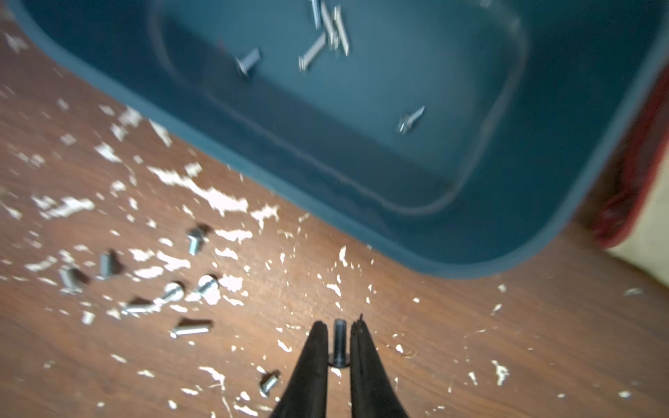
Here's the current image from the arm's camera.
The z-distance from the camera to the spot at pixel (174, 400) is 6.7 in.
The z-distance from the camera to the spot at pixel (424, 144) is 6.0 in.
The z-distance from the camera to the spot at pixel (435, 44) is 5.8 in.
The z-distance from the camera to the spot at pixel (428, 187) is 6.1 in.
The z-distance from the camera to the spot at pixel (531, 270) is 6.4 in.
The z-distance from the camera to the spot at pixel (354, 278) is 6.4 in.
